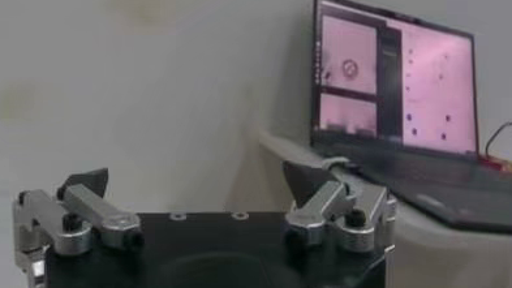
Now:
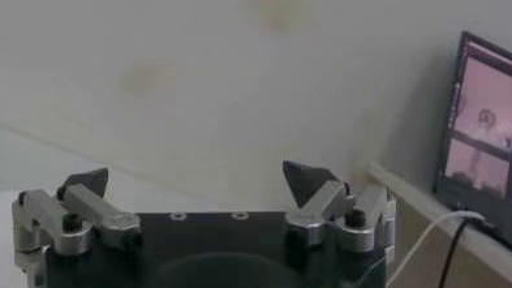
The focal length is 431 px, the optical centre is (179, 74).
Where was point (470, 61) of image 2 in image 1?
[326, 19]
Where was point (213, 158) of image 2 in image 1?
[107, 163]
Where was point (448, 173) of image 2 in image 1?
[323, 126]
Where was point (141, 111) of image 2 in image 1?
[22, 133]
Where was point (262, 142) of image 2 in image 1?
[152, 136]
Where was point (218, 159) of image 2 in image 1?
[112, 163]
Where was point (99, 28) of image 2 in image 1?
out of view
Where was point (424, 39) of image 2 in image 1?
[283, 7]
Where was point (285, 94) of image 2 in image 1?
[165, 85]
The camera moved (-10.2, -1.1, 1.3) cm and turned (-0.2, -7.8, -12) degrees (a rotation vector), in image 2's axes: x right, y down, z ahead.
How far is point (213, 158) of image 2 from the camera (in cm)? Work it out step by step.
In image 1: (107, 163)
Lens distortion: small
With the camera's turn undone = (107, 163) rotated by (0.2, 7.8, 12) degrees = (150, 149)
Disparity in x = 150 − 213 = -63 px
Pixels from centre = 150 − 179 = -29 px
Depth = (focal length × move right − pixels from centre × move ahead) / disparity = (431 × (-10.2) − (-29) × 1.3) / (-63) = (-4396.2 − (-37.7)) / (-63) = -4358.5 / (-63) = 69.2 cm
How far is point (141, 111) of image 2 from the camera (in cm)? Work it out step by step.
In image 1: (22, 133)
Lens distortion: small
With the camera's turn undone = (22, 133) rotated by (0.2, 7.8, 12) degrees = (77, 103)
Disparity in x = 77 − 141 = -64 px
Pixels from centre = 77 − 179 = -102 px
Depth = (focal length × move right − pixels from centre × move ahead) / disparity = (431 × (-10.2) − (-102) × 1.3) / (-64) = (-4396.2 − (-132.6)) / (-64) = -4263.6 / (-64) = 66.6 cm
